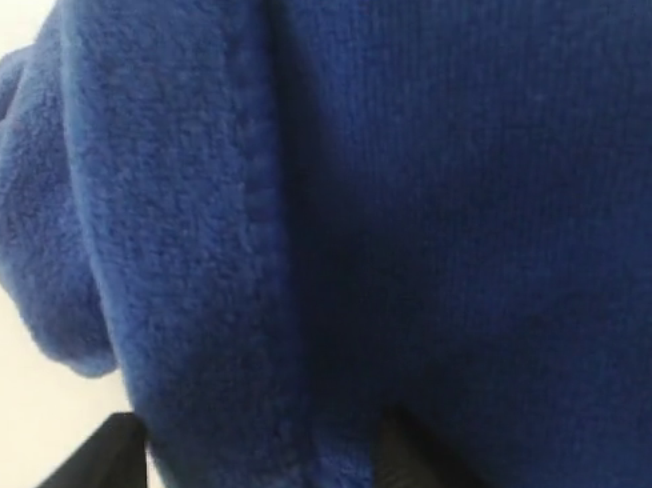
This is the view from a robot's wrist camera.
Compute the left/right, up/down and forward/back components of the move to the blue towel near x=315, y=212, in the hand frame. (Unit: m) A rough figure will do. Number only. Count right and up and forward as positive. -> 0.01, 0.04, 0.01
